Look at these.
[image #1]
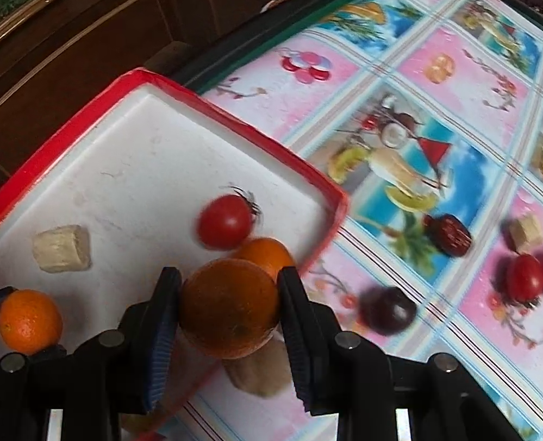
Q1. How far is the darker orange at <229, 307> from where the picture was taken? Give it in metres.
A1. 0.10 metres

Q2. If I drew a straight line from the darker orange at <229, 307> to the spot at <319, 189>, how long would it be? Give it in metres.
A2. 0.12 metres

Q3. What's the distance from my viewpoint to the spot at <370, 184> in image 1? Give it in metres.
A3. 0.22 metres

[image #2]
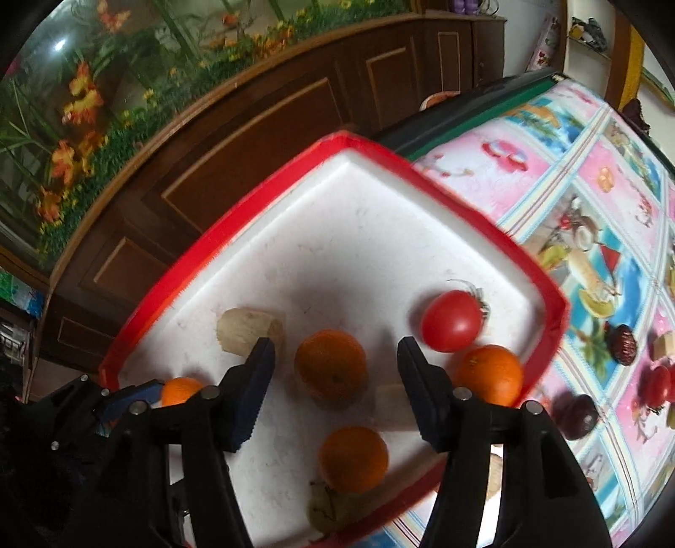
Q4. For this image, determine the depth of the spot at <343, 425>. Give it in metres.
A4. 0.12 metres

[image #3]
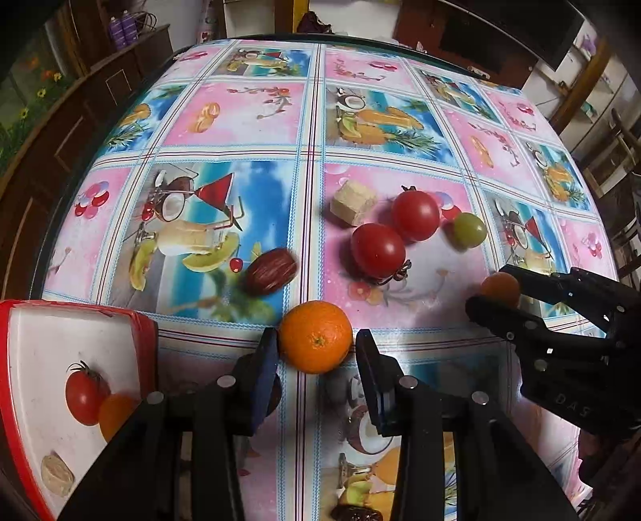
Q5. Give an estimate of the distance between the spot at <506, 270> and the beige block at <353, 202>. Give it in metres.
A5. 0.12 metres

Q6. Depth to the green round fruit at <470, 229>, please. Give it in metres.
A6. 0.14 metres

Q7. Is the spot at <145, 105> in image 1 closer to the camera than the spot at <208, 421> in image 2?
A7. No

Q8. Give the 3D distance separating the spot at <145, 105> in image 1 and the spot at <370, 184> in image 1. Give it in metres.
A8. 0.19 metres

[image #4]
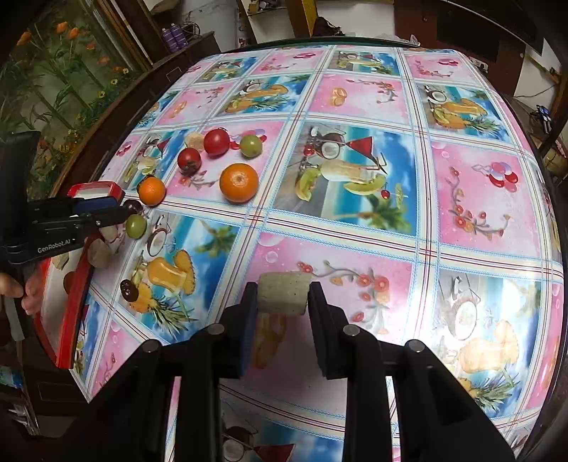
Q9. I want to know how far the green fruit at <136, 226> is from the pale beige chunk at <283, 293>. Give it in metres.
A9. 0.19 metres

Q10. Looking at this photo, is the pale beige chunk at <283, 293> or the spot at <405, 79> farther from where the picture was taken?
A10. The spot at <405, 79>

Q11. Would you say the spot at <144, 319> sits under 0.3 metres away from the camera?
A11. Yes

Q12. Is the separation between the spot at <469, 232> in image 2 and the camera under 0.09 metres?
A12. No

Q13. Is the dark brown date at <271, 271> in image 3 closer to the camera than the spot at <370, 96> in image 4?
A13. Yes

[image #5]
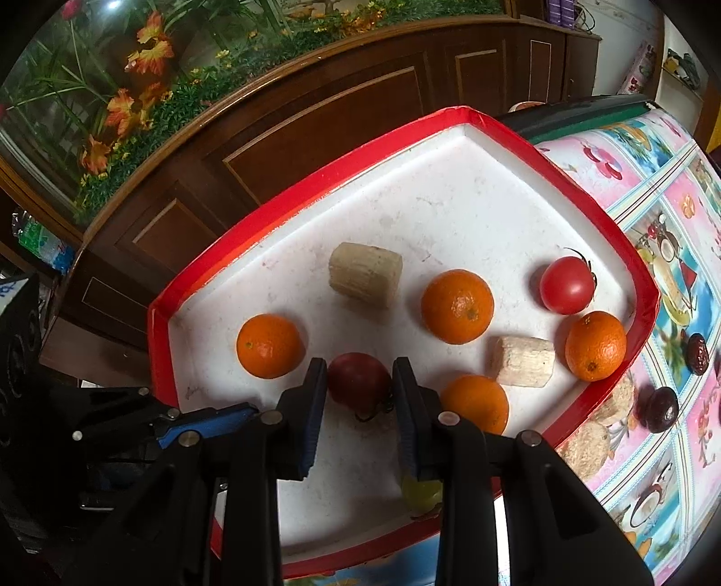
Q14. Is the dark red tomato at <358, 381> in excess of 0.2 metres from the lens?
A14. No

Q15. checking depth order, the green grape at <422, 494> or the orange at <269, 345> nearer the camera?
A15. The green grape

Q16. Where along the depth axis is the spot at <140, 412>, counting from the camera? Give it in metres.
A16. 0.10 metres

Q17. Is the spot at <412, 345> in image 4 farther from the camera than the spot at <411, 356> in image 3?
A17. No

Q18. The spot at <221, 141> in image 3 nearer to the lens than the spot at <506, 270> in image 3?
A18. No

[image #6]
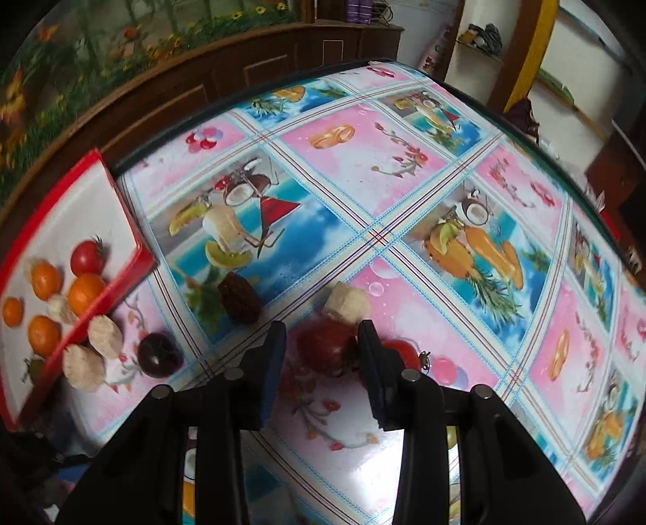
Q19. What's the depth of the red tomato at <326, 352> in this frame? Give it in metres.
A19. 0.11 metres

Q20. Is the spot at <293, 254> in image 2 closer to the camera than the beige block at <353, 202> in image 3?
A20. No

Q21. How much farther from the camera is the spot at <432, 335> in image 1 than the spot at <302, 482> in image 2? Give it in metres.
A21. 0.06 metres

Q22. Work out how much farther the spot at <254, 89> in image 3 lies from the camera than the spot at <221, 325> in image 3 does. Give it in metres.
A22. 0.08 metres

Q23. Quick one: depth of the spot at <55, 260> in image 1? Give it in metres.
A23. 0.17 metres

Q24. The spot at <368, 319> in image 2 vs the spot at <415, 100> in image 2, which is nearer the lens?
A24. The spot at <368, 319> in image 2

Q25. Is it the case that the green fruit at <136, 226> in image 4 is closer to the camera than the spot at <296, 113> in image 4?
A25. Yes

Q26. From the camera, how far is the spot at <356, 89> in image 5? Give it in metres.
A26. 0.64 metres

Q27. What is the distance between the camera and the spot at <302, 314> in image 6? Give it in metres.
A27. 0.14 metres

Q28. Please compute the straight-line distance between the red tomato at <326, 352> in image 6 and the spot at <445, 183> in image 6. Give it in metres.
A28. 0.18 metres

